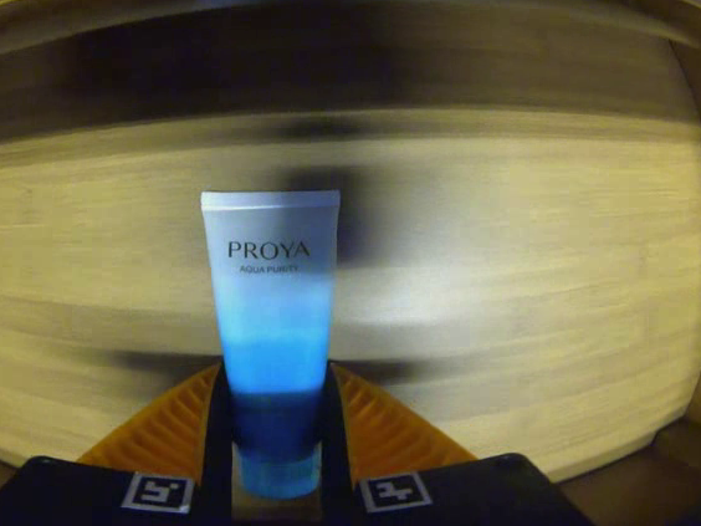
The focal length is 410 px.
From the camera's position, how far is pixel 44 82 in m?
0.134

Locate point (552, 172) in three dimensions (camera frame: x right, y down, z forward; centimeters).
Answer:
(9.3, -4.3, 16.4)

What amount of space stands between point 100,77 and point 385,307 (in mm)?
170

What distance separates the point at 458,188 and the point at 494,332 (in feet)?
0.237

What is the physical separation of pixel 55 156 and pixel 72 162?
0.011 metres

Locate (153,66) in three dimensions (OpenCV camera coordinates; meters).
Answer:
(-0.082, -0.096, 0.140)

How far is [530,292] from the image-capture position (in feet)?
0.555

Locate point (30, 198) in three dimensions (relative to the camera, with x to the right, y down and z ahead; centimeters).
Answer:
(-14.6, -3.0, 14.3)

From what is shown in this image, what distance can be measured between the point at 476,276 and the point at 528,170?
57 mm

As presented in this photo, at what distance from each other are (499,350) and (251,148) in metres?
0.144

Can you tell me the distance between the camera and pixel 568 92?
0.503 feet

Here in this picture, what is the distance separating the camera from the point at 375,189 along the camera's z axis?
0.514ft

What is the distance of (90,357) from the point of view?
15.4 cm

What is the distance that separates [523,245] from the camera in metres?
0.167

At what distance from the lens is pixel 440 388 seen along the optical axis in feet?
0.556

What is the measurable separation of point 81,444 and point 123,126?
0.607 ft

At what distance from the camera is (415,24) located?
147 mm

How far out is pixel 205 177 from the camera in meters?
0.149
